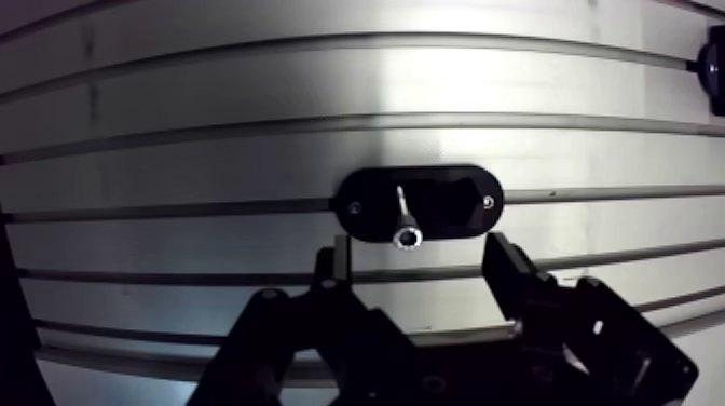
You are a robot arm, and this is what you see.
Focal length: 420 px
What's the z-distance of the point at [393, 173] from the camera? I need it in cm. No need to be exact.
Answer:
The point at [393, 173] sits about 25 cm away.
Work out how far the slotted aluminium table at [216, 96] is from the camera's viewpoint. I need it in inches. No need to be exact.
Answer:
The slotted aluminium table at [216, 96] sits about 10 in away.
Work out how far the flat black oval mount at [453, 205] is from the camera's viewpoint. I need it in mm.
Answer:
234 mm.
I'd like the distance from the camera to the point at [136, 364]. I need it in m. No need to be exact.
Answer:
About 0.29 m from the camera.
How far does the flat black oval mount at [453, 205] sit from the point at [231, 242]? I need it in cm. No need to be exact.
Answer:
Around 14 cm.
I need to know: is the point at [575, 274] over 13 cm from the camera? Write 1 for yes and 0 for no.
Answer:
1
